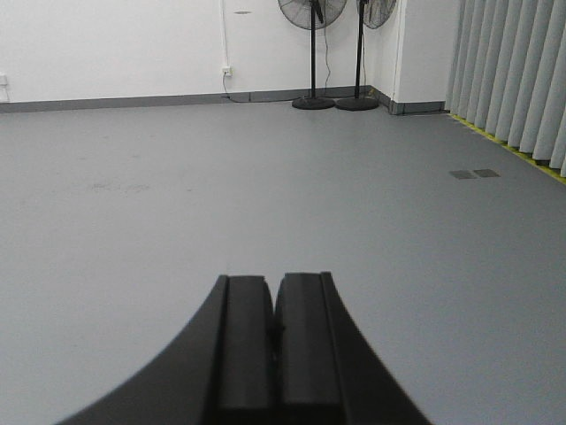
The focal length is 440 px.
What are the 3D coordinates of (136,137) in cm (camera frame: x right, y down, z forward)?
(-99.7, -40.6, 324.2)

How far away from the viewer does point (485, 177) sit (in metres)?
2.367

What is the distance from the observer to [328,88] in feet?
13.386

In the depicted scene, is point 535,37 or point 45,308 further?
point 535,37

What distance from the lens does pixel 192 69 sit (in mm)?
3970

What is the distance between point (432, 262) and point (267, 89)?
277.9cm

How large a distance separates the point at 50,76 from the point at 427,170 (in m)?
3.305

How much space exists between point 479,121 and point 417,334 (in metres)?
2.143

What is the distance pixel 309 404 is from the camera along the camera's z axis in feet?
0.287

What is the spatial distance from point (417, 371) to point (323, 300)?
4.120ft

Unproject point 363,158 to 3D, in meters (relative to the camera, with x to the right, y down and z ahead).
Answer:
(0.561, -0.214, 2.704)

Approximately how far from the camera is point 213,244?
73.36 inches

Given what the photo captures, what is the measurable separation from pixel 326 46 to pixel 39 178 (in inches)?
101.73

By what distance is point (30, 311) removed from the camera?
152.3 centimetres

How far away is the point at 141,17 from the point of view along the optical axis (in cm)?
376.5

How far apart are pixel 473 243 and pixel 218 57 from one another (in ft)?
9.457

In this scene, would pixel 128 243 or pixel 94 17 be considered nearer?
pixel 128 243

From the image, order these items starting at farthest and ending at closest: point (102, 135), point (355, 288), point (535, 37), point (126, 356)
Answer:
1. point (102, 135)
2. point (535, 37)
3. point (355, 288)
4. point (126, 356)

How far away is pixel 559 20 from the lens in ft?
7.299

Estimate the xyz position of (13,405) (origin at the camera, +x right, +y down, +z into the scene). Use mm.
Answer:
(-683, 564, 1167)

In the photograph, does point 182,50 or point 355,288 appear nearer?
point 355,288

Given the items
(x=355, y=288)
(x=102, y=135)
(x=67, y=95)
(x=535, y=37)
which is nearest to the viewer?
(x=355, y=288)

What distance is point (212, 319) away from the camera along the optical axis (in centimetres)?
11.1
